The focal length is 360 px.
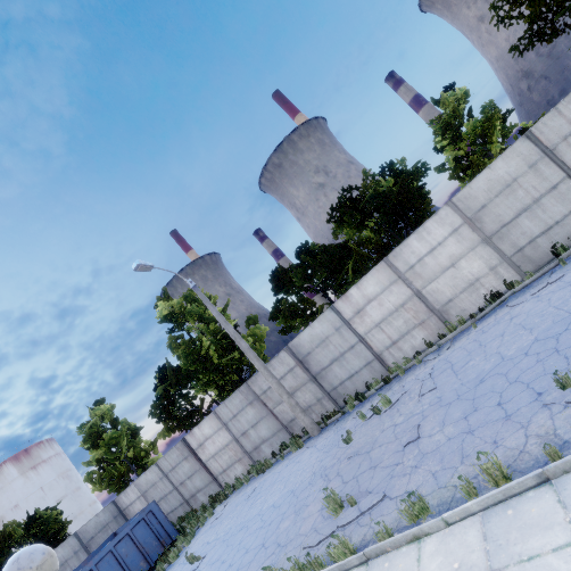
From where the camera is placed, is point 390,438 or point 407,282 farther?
point 407,282

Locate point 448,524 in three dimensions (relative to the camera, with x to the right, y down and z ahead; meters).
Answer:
(2.32, 3.44, 5.13)

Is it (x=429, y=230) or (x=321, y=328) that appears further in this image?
(x=321, y=328)

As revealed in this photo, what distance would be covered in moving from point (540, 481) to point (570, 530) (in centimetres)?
84

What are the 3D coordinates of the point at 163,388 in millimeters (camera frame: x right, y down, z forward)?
(-8598, 7290, 24609)

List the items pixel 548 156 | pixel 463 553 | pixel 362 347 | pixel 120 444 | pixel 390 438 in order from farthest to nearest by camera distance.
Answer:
pixel 120 444 > pixel 362 347 > pixel 548 156 > pixel 390 438 > pixel 463 553

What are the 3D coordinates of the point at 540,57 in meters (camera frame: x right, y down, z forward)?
(47.68, -42.40, 74.21)

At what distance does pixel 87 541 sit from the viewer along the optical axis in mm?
20008

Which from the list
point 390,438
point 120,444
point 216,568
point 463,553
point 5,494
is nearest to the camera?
point 463,553

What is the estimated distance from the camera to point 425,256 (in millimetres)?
14055

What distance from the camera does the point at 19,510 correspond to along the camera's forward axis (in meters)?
42.2

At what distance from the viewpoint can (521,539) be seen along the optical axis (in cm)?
415

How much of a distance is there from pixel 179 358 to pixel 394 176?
15.5 meters

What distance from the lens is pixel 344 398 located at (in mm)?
15570

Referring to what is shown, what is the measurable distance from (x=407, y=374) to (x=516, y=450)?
7.88 meters

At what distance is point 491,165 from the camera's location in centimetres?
1284

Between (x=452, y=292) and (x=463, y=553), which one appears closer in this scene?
(x=463, y=553)

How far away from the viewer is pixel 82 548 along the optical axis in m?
19.6

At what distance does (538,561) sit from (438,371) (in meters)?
7.72

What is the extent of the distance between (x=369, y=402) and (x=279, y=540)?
6439 millimetres

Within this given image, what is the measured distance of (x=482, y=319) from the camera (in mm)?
12640

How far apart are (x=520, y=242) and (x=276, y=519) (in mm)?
11879

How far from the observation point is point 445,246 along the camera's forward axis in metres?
13.8
